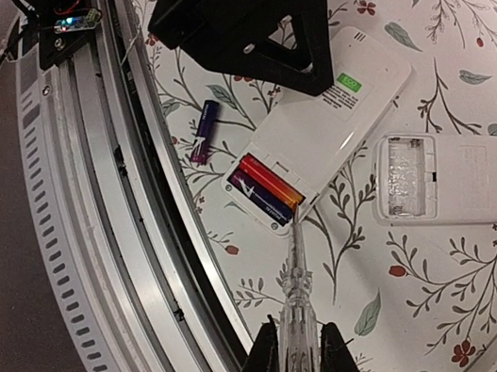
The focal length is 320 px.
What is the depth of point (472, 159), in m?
0.173
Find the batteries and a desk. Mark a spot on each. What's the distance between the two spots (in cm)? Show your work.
Batteries: pixel (264, 188), depth ≈ 18.8 cm
Desk: pixel (483, 70), depth ≈ 19.9 cm
Offset across the image ≈ 17.6 cm
Depth offset = 19.9 - 18.8 = 1.1 cm
Distance = √(offset across the image² + depth offset²) = √(17.6² + 1.1²) = 17.6 cm
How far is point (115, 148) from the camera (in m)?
0.223
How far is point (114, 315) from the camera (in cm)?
19.6
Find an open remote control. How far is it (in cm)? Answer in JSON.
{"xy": [318, 125], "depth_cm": 18.8}
